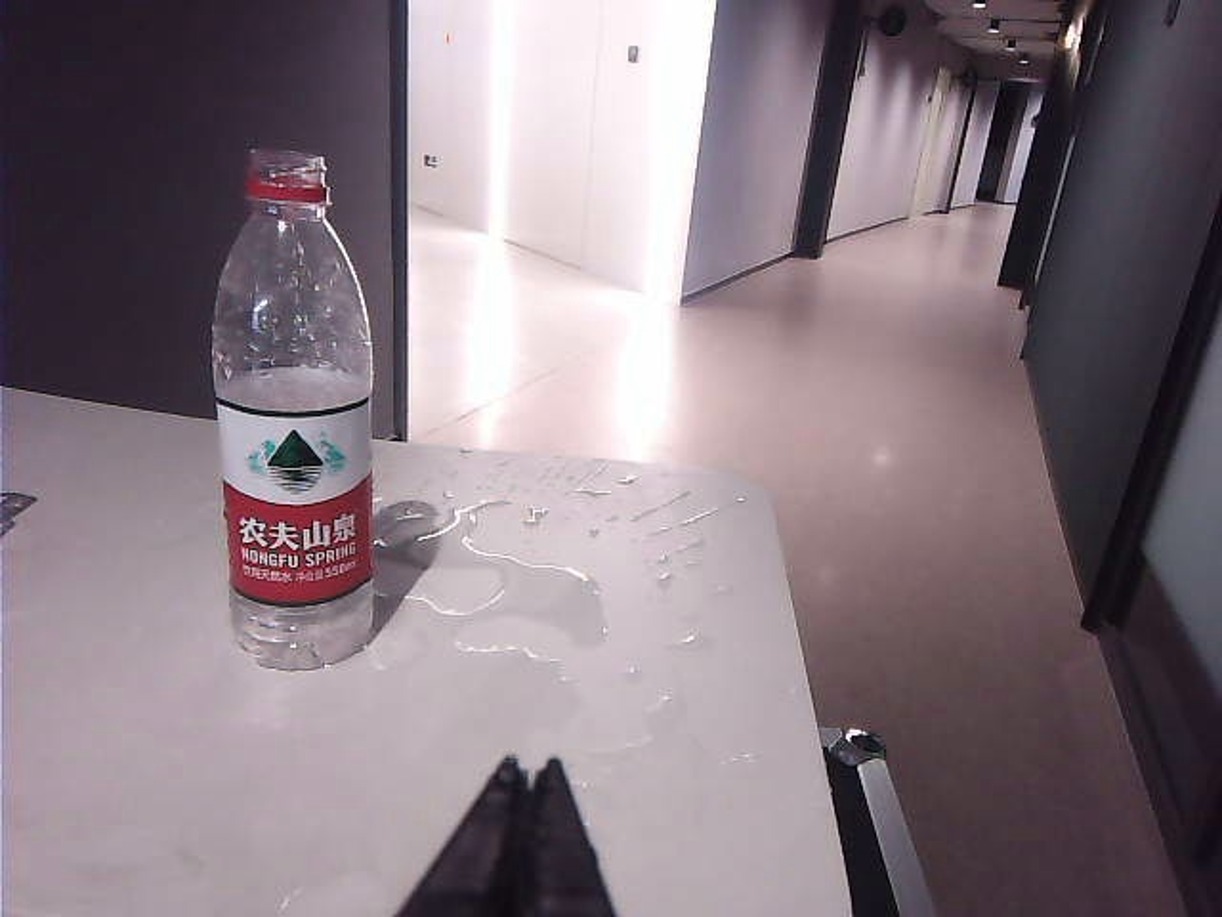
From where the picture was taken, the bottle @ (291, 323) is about 36 centimetres away.
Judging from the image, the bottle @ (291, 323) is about 23 centimetres long.
